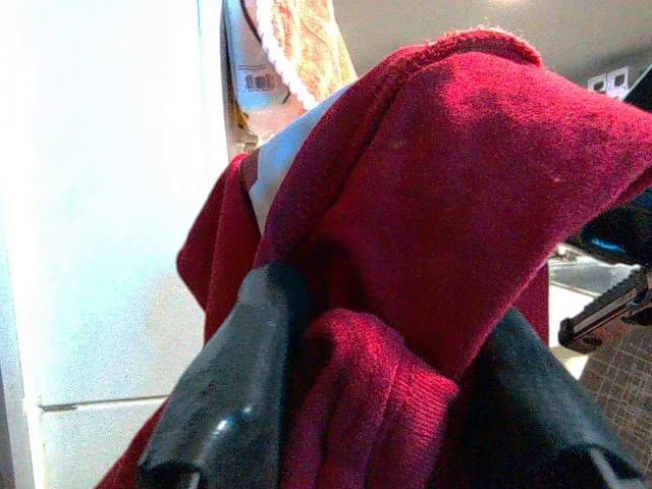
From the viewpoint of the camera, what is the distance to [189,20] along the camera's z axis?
0.296m

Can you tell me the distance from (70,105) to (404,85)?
0.288 meters

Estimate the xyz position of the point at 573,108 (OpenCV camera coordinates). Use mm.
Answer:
(38, -21, 65)

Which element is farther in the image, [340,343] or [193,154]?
[193,154]

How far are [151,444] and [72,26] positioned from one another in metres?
0.320

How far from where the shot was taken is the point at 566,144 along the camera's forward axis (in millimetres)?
62

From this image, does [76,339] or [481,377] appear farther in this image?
[76,339]

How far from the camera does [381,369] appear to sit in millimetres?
62

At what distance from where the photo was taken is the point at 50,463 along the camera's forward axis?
0.309 metres

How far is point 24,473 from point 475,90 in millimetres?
391

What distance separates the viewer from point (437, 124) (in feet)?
0.246

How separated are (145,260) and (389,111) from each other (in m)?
0.274

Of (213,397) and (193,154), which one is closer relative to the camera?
(213,397)

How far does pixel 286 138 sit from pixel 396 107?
39mm

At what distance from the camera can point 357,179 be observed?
0.086 metres

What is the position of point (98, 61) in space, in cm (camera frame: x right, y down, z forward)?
(-16.0, -12.7, 28.3)

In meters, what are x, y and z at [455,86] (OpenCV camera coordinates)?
(0.023, -0.029, 0.075)

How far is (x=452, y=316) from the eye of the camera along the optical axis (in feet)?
0.220

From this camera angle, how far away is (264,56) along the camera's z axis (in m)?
0.352

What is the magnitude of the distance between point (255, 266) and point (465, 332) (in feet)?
0.183

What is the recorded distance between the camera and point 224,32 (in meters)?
0.332
